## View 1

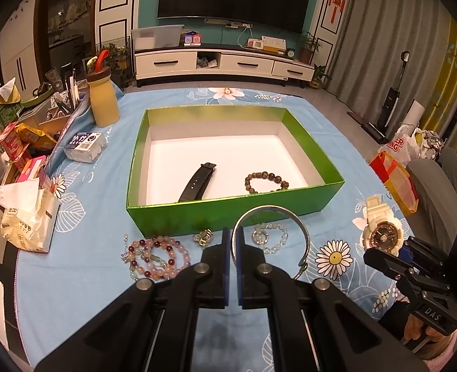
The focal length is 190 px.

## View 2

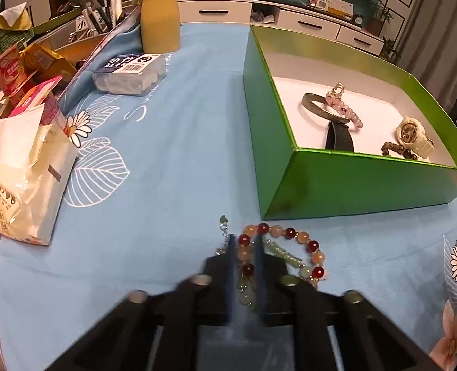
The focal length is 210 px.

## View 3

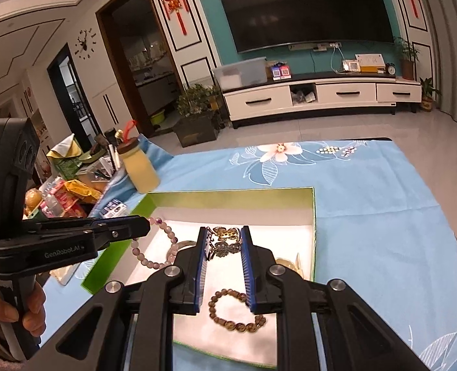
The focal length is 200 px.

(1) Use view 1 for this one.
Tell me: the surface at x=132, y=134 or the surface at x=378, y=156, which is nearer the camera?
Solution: the surface at x=132, y=134
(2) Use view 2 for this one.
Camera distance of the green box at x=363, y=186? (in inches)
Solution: 4.3 inches
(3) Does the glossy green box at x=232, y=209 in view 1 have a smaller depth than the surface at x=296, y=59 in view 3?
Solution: yes
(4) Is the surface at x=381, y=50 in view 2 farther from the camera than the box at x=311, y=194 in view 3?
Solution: yes
